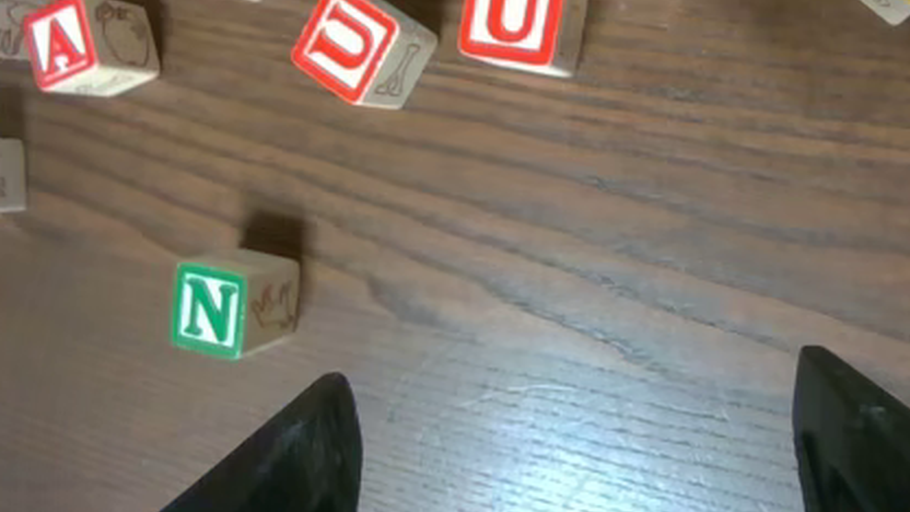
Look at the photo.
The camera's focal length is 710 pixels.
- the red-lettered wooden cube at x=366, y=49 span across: 0.039 metres.
